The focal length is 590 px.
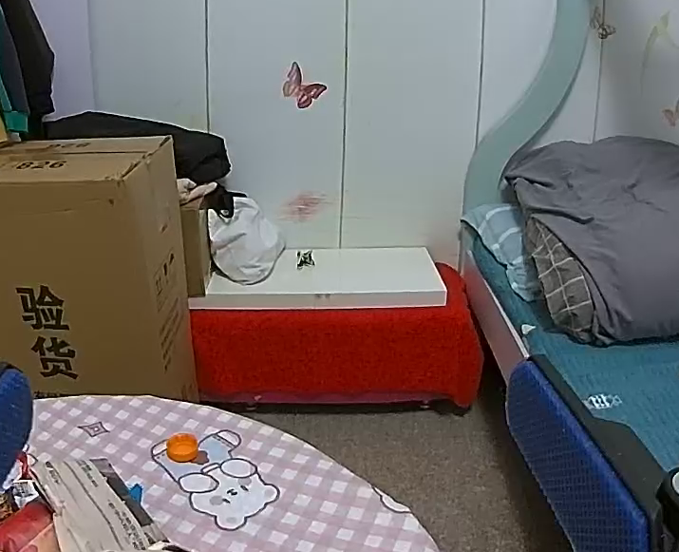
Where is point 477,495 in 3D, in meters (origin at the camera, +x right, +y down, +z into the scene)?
(0.356, 0.560, 1.390)

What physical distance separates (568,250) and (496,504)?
2.111 ft

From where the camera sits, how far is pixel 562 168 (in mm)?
1505

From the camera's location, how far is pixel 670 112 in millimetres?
1661

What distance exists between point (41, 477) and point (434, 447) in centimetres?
133.7

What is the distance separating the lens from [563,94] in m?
1.619

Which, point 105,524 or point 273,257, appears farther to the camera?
point 273,257

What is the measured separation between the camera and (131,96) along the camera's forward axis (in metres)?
1.585

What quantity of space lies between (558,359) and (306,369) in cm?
68.2

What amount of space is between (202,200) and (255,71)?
1.373 feet

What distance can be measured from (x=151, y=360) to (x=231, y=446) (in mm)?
660

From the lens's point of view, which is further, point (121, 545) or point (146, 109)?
point (146, 109)

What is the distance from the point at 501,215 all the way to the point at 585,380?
672 millimetres

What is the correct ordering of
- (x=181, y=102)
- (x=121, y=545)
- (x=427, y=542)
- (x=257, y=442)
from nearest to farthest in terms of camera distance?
(x=121, y=545) → (x=427, y=542) → (x=257, y=442) → (x=181, y=102)

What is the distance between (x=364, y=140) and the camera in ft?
5.527

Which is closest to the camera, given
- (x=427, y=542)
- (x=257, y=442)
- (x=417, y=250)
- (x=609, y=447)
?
(x=609, y=447)

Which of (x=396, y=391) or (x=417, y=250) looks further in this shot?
(x=417, y=250)

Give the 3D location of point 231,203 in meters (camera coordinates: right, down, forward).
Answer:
(-0.298, -0.198, 1.591)

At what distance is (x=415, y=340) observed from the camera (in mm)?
1551

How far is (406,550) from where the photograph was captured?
43.1 centimetres

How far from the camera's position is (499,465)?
1484 mm

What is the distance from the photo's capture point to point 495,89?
5.344 ft

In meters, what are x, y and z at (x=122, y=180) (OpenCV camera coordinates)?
(-0.380, -0.163, 0.968)
